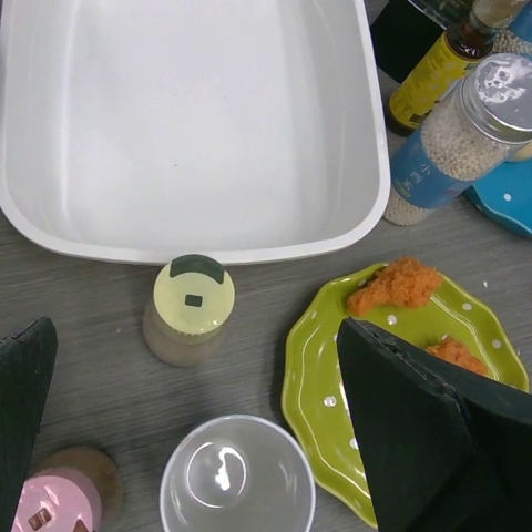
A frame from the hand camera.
Q1. Drag the jar at pixel (498, 110) horizontally toward the nearest side edge of the frame. Which of its sides is at the front, left or right?
A1. right

Q2. Would a gripper entering from the left border of the photo reach the small bottle at pixel (462, 47) sooner than one entering from the right border?
A2. no

